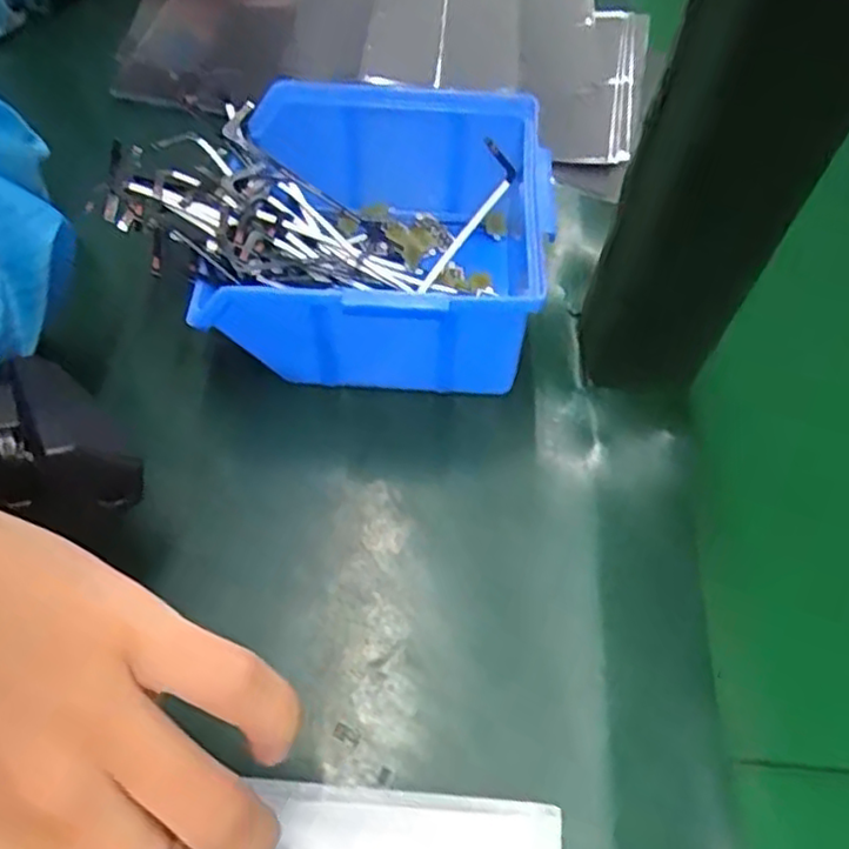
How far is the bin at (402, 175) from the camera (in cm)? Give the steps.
Edge pixels: (190, 294), (546, 294)
Real size: about 15.5 cm
Size in pixels = 546 - 190 = 356 px
Focal length: about 770 px
Distance = focal length * real size / size in pixels = 770 * 15.5 / 356 = 33.5 cm
